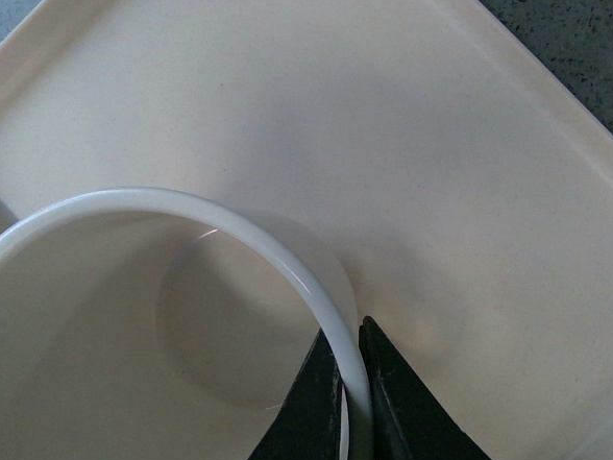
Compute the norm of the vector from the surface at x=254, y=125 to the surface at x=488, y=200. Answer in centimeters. 10.5 centimeters
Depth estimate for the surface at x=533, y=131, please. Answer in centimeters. 17.6 centimeters
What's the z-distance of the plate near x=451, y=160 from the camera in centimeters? 17.7 centimeters
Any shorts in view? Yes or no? No
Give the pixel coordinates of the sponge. No sponge in view
